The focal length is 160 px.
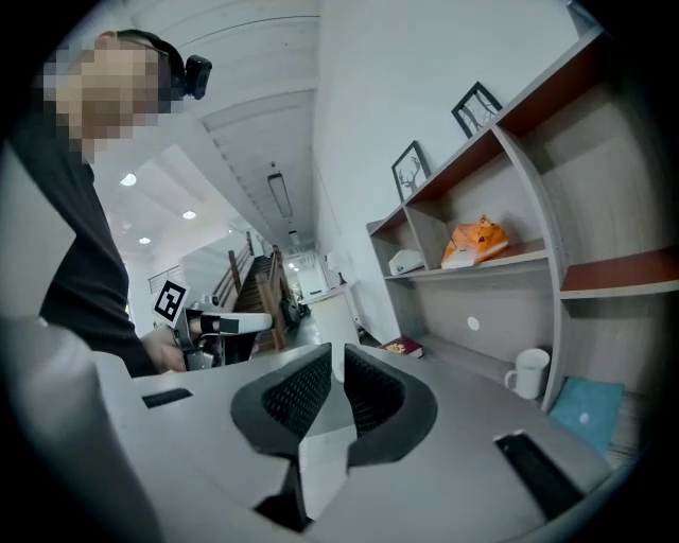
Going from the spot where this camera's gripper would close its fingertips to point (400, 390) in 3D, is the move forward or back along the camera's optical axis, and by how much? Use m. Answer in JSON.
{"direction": "back", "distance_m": 0.048}

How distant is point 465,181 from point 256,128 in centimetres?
203.7

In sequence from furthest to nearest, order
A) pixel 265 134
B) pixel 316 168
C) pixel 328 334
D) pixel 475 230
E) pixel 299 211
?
pixel 299 211, pixel 316 168, pixel 265 134, pixel 328 334, pixel 475 230

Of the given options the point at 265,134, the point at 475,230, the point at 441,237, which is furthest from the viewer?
the point at 265,134

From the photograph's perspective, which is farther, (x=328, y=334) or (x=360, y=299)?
(x=360, y=299)

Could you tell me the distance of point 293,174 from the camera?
7.457ft

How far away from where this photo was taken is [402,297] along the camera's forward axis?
72.7 cm

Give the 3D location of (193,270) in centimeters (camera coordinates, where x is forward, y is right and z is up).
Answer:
(255.4, -291.4, -3.5)

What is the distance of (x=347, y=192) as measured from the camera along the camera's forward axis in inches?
46.85

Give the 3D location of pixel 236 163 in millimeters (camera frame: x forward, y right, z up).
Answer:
(1646, -1342, 1367)

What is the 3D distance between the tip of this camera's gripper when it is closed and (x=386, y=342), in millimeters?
1410

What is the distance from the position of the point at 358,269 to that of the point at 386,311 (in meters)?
0.54

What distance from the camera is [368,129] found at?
0.64 metres

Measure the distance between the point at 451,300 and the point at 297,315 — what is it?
3.85m

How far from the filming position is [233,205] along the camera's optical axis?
7.080ft

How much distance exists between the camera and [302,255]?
5.05 m

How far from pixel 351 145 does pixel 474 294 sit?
1023mm

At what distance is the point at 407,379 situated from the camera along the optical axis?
61 millimetres

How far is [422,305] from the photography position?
69.8 centimetres

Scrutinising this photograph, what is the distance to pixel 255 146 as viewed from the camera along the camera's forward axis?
152.8 centimetres

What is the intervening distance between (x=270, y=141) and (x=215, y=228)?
3894 mm

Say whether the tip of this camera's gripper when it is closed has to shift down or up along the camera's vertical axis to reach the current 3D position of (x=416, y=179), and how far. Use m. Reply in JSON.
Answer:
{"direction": "up", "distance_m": 0.350}

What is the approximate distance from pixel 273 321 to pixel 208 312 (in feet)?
0.32

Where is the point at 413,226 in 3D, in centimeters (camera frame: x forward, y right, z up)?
(43.3, 21.3, 12.4)

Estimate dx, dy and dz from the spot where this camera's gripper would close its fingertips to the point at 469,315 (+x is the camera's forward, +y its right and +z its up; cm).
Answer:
(33.6, 44.3, -10.3)

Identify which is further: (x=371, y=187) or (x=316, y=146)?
(x=316, y=146)

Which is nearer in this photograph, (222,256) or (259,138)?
(259,138)
